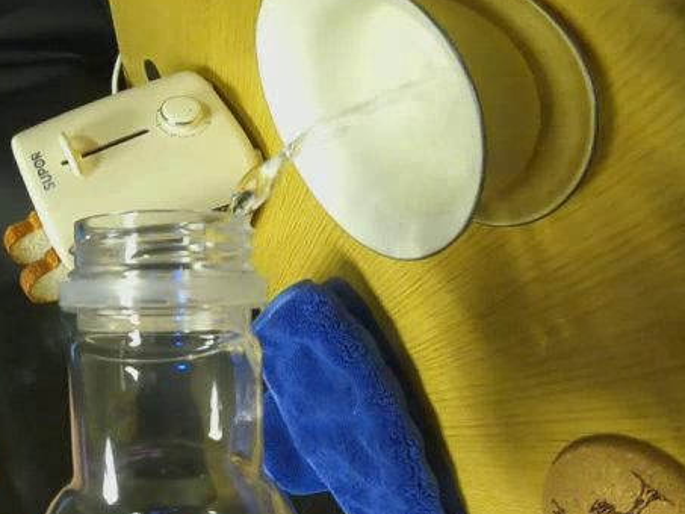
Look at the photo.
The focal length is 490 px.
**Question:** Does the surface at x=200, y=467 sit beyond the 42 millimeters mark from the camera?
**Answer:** Yep.

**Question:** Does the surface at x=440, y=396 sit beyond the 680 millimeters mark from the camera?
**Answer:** Nope.

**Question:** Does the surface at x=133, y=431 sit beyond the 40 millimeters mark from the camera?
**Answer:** Yep.

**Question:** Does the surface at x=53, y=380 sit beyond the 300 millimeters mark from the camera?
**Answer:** Yep.

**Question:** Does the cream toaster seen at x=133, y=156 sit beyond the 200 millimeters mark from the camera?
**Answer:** Yep.

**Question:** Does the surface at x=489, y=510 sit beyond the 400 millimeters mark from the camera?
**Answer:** Nope.

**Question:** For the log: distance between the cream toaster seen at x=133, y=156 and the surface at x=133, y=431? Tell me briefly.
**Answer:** roughly 291 millimeters

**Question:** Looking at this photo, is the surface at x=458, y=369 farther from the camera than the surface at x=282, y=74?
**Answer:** Yep.

